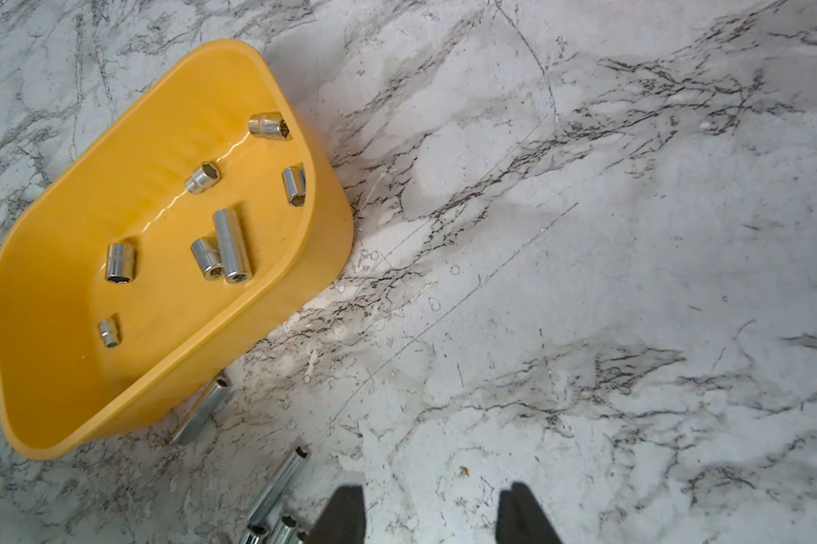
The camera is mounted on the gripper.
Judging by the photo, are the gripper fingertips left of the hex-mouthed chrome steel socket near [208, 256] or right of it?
Right.
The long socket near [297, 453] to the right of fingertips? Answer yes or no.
No.
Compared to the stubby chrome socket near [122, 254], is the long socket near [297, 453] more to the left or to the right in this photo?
Right.
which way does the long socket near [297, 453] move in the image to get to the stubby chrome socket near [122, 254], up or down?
Up.
